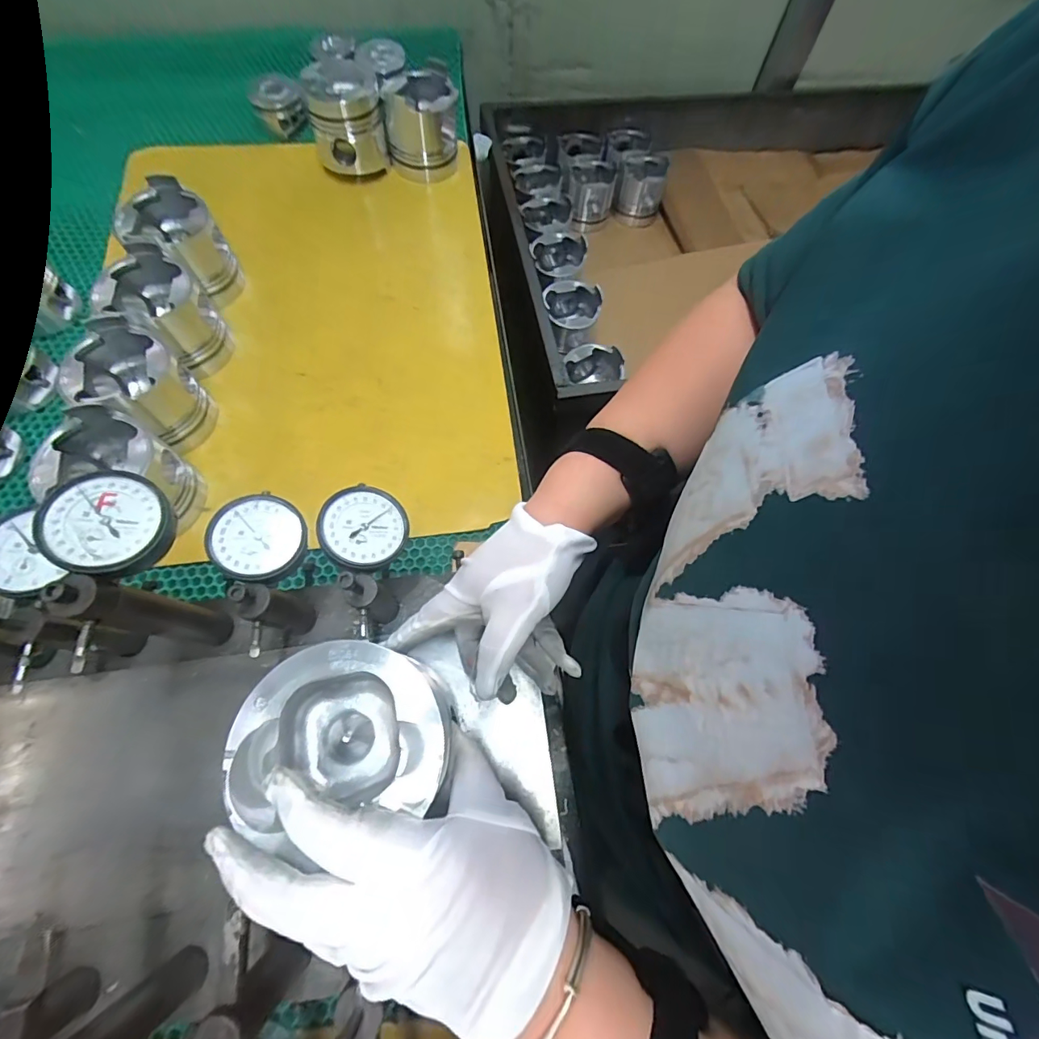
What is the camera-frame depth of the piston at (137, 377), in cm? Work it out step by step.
Edges: (65, 356), (215, 420)
True size across the view ≈ 17.2 cm
Apparent size = sqrt((215 - 65)^2 + (420 - 356)^2) = 163 px
Focal length ≈ 470 px
Depth = focal length * true size / apparent size = 470 * 17.2 / 163 = 49.6 cm
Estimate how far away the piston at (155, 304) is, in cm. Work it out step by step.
Edges: (103, 269), (232, 345)
True size across the view ≈ 17.2 cm
Apparent size = sqrt((232 - 103)^2 + (345 - 269)^2) = 150 px
Depth = focal length * true size / apparent size = 470 * 17.2 / 150 = 53.9 cm
